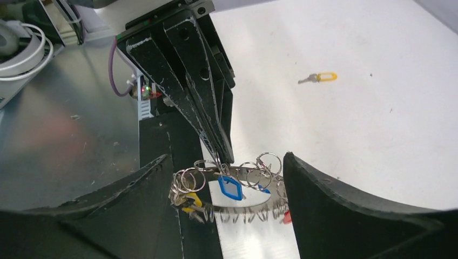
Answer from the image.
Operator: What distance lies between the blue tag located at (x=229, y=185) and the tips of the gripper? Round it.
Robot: Around 0.07 m.
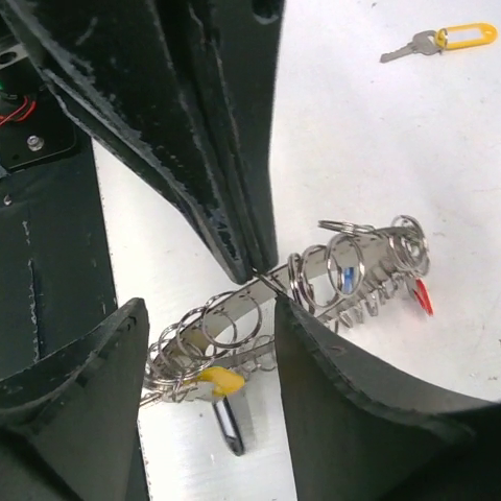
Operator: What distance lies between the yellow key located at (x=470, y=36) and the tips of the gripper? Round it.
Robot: Around 0.36 m.
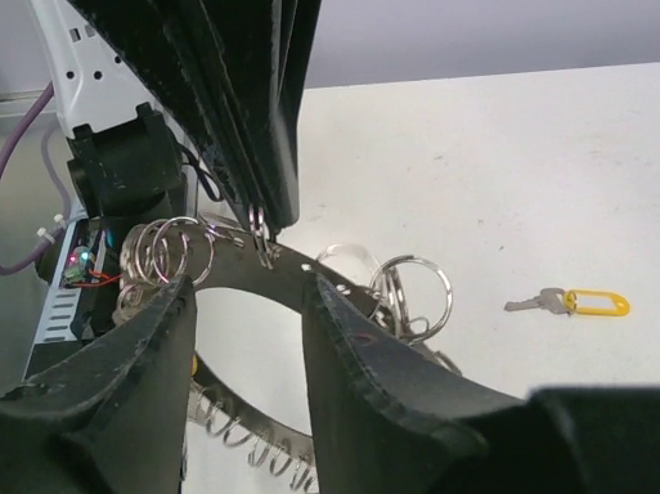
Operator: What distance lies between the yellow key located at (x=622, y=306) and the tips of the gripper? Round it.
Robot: Around 0.41 m.
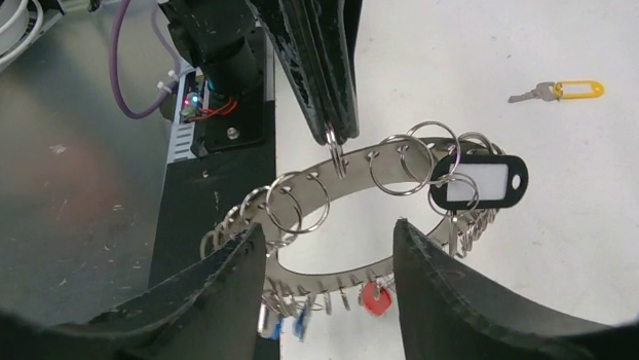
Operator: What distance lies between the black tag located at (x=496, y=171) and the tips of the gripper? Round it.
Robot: Around 0.07 m.
